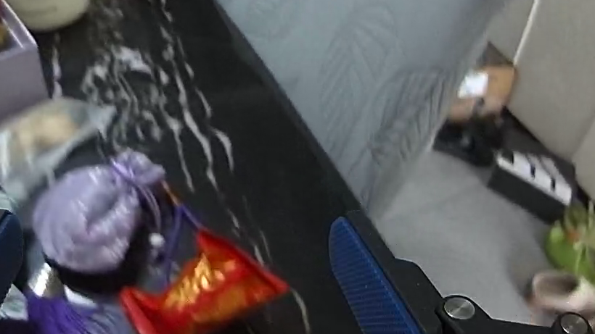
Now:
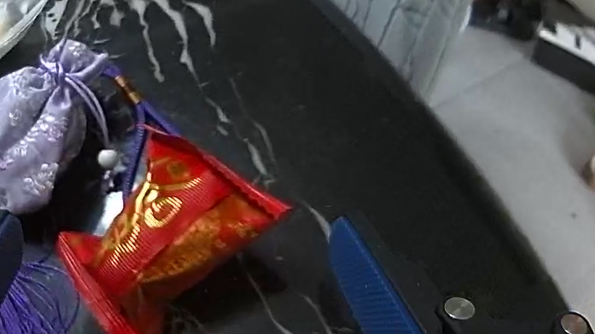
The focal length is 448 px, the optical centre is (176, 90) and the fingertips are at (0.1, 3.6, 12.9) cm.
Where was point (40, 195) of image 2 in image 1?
[113, 262]
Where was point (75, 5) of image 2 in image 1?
[122, 113]
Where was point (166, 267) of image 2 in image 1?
[212, 314]
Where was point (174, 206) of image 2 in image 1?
[219, 276]
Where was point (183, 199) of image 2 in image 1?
[224, 273]
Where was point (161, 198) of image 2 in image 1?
[211, 271]
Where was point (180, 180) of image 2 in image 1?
[222, 260]
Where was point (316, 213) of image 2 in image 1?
[296, 295]
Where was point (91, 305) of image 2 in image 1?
out of view
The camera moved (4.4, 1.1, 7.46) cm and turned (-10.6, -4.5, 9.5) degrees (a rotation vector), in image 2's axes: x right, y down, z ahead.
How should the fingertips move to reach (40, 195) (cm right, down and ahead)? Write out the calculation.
Match in image 1: (113, 262)
Lens distortion: small
Corrected for the turn = (113, 262) rotated by (10.6, 4.5, -9.5) degrees = (172, 176)
Parallax in x = 172 - 40 = 132 px
Pixels from centre = 172 - 176 = -4 px
Depth = (focal length × move right - pixels from centre × move ahead) / parallax = (448 × 4.4 - (-4) × 7.46) / 132 = (1971.2 - (-29.84)) / 132 = 2001.04 / 132 = 15.2 cm
Right of the camera ≈ -4.9 cm
Down from the camera ≈ 3.8 cm
From the fingertips = (right, down, depth) - fingertips = (-4.9, 3.8, 15.2) - (0.1, 3.6, 12.9) = (-5.0, 0.2, 2.3) cm
Between the fingers? no
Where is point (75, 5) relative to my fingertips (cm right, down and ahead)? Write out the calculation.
Match in image 1: (122, 113)
Lens distortion: small
Corrected for the turn = (122, 113) rotated by (10.6, 4.5, -9.5) degrees = (155, 36)
Parallax in x = 155 - 75 = 80 px
Pixels from centre = 155 - 176 = -21 px
Depth = (focal length × move right - pixels from centre × move ahead) / parallax = (448 × 4.4 - (-21) × 7.46) / 80 = (1971.2 - (-156.66)) / 80 = 2127.86 / 80 = 26.6 cm
Right of the camera ≈ -6.2 cm
Down from the camera ≈ -5.2 cm
From the fingertips = (right, down, depth) - fingertips = (-6.2, -5.2, 26.6) - (0.1, 3.6, 12.9) = (-6.3, -8.8, 13.7) cm
Between the fingers? no
